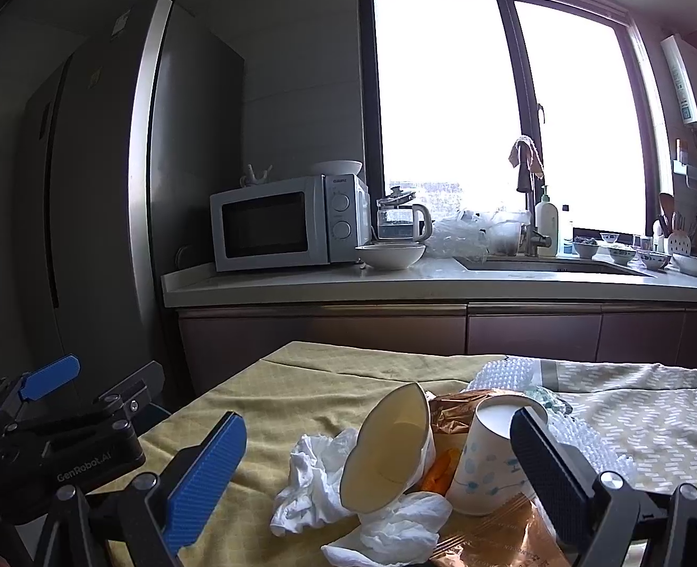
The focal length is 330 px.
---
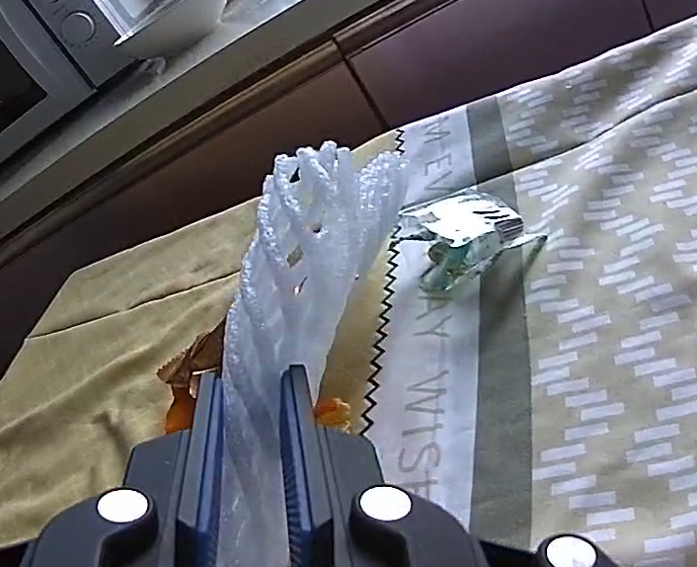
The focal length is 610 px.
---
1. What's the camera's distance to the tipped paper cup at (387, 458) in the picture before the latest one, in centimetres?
17.6
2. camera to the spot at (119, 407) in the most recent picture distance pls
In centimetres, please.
35.2
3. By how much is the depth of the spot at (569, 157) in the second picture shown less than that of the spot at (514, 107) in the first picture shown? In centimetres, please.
82.4
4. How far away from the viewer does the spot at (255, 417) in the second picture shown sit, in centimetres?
11.9
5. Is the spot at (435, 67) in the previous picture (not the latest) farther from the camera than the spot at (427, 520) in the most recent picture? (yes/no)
Yes
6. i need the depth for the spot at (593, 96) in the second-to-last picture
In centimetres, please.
103.9
